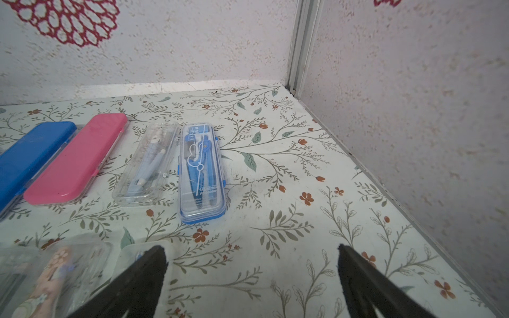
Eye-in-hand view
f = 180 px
How far does the hand need to go straight ahead to be even with the pink case at (77,159)? -> 13.6 cm.
How much do the fingers need to go left or right to get in line with the pink case at (77,159)? -> 22.4 cm left.
